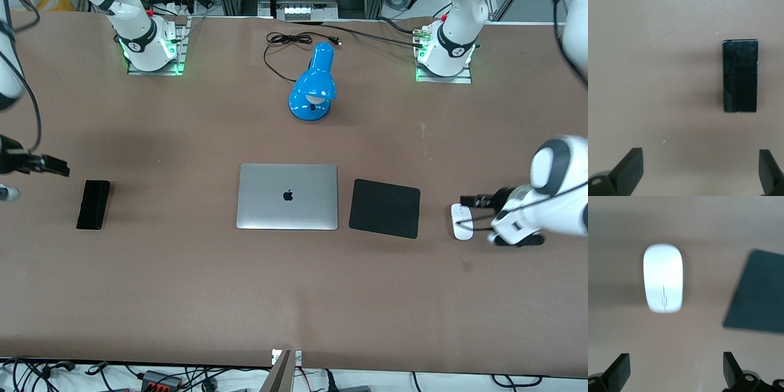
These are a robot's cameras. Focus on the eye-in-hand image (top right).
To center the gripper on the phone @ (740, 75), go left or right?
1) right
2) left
1) right
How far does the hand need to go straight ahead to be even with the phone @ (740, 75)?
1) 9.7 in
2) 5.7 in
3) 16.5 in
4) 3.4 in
1) 9.7 in
